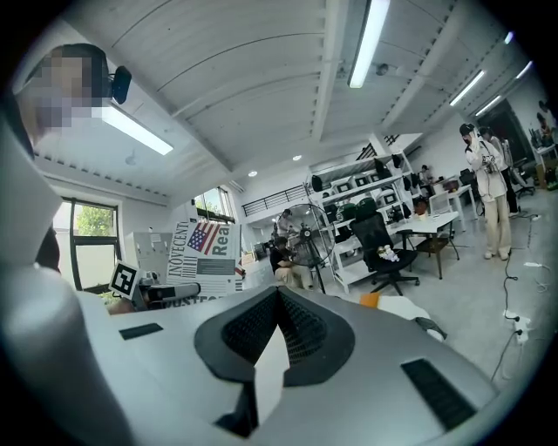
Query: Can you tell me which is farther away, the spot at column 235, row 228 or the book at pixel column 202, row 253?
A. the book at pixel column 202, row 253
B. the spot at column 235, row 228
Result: B. the spot at column 235, row 228
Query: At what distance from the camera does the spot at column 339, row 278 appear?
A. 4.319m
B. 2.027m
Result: B. 2.027m
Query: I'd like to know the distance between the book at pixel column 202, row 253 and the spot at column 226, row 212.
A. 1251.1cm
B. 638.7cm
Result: B. 638.7cm
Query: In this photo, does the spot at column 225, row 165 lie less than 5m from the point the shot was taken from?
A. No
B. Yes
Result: B. Yes
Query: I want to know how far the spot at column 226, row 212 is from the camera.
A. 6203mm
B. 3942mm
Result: A. 6203mm
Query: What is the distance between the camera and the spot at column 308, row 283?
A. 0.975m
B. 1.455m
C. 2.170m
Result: C. 2.170m
